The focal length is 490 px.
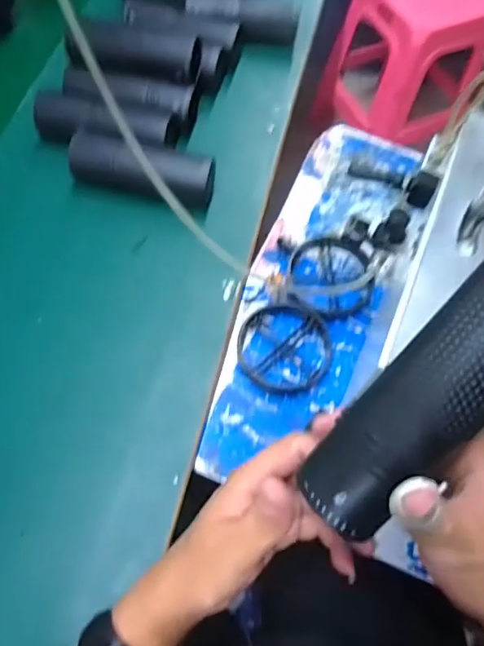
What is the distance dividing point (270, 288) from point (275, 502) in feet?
1.126

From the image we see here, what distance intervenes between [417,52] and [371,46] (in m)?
0.593

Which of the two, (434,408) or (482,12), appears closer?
(434,408)

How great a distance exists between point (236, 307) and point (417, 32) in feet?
3.661

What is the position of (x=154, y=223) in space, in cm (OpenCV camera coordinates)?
(-10.5, -12.0, 59.3)

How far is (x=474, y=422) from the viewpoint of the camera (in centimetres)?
24.1

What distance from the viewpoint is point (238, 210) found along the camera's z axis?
0.604 metres

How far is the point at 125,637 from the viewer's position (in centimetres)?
30.2

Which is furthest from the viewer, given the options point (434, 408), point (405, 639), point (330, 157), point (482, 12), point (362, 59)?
point (362, 59)

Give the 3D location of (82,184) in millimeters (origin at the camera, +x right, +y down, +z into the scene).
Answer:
(-185, -161, 575)

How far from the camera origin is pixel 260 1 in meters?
0.709

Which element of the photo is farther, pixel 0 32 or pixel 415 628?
pixel 0 32

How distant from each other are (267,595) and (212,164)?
0.461 meters

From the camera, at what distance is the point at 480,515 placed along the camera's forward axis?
0.252 m

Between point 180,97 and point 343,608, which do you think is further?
point 180,97

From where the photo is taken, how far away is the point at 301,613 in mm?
470

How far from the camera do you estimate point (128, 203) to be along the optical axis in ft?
1.928

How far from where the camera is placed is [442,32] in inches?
50.10

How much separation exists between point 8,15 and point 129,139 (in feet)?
1.614

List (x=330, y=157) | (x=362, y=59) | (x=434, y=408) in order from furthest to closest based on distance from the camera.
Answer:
(x=362, y=59), (x=330, y=157), (x=434, y=408)

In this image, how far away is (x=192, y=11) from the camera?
0.709 metres

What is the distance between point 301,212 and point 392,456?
435mm

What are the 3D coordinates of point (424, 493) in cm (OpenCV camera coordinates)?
(8.1, 7.6, 21.9)
